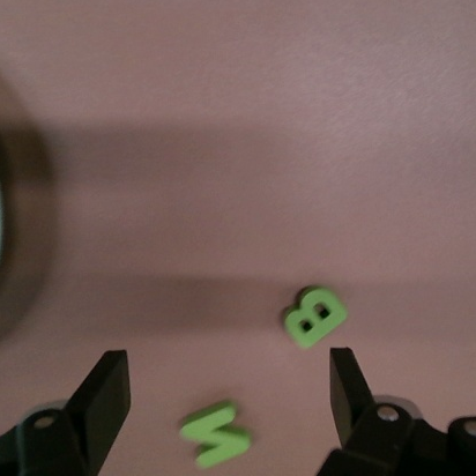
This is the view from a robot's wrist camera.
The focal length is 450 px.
Question: Not the length, the width: how wide is the small green letter at column 319, row 313? Roughly is fine. Use a full sentence.
Answer: A gripper closing on the small green letter at column 319, row 313 needs an opening of about 0.03 meters.

Question: How far away does the small green letter at column 319, row 313 sit from the point where this was shot? Roughly is fine. Use a full sentence.
Answer: Seen from the camera, the small green letter at column 319, row 313 lies at a depth of 0.24 meters.

